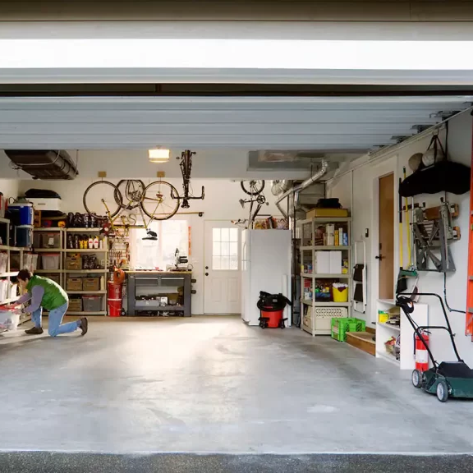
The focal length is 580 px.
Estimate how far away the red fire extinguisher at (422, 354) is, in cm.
557.4
